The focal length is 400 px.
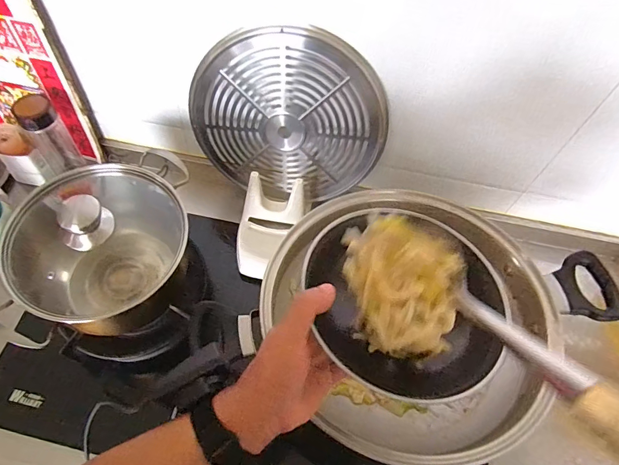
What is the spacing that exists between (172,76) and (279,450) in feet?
2.881

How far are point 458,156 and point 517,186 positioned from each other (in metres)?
0.124

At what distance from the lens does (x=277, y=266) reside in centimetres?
52.3

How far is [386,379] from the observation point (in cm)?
40.8

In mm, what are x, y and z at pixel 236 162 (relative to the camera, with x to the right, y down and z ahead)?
(-133, -123, 726)

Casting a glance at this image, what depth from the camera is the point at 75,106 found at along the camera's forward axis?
0.714 meters

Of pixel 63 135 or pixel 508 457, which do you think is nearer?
pixel 508 457

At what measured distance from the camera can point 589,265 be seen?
1.846 ft

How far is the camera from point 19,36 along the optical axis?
2.025 feet

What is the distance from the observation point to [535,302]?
20.94 inches

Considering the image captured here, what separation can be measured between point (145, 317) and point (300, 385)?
0.301 meters

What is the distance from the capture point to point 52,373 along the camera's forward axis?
58.8 cm

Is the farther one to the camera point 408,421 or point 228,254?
point 228,254

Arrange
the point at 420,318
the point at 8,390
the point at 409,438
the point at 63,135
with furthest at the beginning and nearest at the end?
the point at 63,135, the point at 8,390, the point at 409,438, the point at 420,318

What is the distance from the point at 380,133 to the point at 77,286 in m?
0.521

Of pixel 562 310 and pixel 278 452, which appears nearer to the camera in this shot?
pixel 562 310

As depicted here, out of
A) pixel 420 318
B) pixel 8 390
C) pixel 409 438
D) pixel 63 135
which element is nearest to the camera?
pixel 420 318

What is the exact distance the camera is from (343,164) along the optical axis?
699 millimetres

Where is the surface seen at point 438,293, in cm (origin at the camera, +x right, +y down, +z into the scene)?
(10.5, 5.2, 34.3)

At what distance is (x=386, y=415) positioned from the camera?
20.34 inches

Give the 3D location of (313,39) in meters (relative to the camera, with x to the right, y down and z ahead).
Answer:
(0.001, -0.255, 0.571)

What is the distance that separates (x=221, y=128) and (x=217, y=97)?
0.181 feet

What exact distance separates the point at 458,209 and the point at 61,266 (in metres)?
0.586
